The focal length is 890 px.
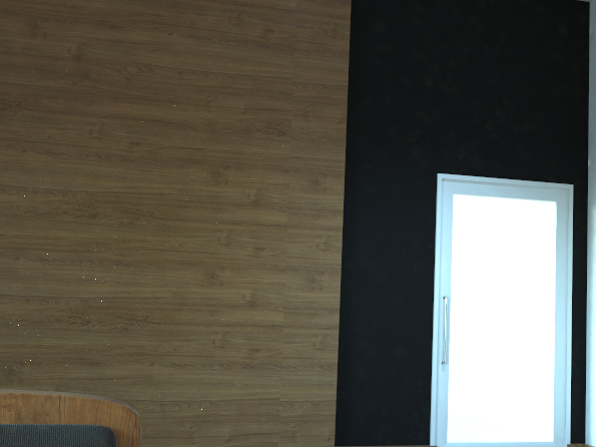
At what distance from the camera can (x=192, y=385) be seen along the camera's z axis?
6.14 meters

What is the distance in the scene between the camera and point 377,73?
6767 millimetres

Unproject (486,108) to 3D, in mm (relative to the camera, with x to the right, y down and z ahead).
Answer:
(1497, -911, 6999)

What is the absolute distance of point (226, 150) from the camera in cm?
631

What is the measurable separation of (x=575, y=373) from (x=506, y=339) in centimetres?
66

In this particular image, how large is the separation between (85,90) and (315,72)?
1651 mm

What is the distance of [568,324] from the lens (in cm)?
706

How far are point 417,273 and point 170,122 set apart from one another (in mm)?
2166

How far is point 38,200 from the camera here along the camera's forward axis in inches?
234

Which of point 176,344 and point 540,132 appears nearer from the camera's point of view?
point 176,344

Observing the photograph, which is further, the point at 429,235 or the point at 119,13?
the point at 429,235

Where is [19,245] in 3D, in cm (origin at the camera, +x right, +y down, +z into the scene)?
(-183, 14, 590)

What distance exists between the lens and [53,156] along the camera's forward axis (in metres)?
5.99

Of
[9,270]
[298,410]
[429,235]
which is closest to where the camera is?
[9,270]

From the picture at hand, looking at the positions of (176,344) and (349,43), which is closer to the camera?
(176,344)

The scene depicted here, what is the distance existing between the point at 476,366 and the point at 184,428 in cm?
230

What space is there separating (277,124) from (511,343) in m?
2.52

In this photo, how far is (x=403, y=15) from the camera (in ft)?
22.5

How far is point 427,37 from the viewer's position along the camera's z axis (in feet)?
22.6

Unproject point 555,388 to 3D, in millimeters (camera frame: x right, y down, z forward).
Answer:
(2039, 1304, 7008)

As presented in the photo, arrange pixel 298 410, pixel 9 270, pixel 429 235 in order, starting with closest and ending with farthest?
pixel 9 270 < pixel 298 410 < pixel 429 235

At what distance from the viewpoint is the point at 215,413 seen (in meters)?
6.18

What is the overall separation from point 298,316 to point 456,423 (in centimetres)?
154
